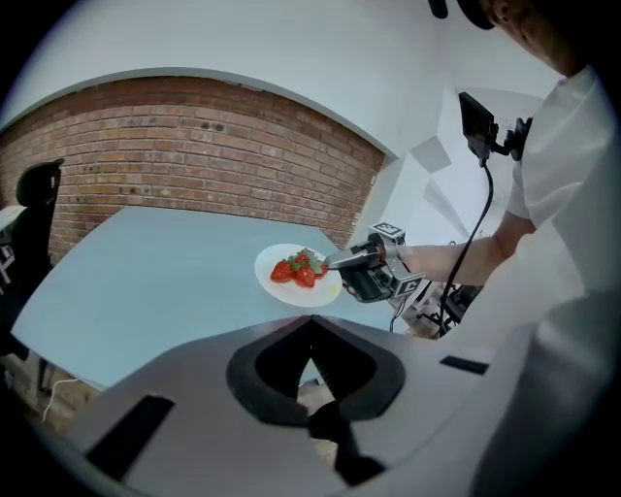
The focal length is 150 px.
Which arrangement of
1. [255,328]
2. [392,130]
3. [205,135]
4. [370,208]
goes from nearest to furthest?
[255,328], [205,135], [392,130], [370,208]

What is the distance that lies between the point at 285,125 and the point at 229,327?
85.2cm

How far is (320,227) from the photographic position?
102.5 centimetres

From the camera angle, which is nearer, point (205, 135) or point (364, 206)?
point (205, 135)

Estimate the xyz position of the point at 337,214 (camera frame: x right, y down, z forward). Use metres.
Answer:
(0.198, -0.237, 1.015)

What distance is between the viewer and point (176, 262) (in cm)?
35.1

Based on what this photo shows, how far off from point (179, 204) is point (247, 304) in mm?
677

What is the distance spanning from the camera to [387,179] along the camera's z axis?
889 mm

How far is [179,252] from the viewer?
385mm

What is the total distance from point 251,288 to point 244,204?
53.6cm

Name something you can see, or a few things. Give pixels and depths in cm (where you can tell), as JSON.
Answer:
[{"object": "brick wall", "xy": [193, 146], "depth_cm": 49.2}, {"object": "plate", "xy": [282, 286]}]

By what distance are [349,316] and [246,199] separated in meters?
0.73

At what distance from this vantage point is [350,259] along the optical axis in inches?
10.20

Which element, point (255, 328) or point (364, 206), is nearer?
point (255, 328)

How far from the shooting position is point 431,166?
82.1 centimetres

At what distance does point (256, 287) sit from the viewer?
1.298ft

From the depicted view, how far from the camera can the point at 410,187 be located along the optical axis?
89.4cm

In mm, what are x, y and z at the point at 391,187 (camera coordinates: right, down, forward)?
(549, -398, 865)
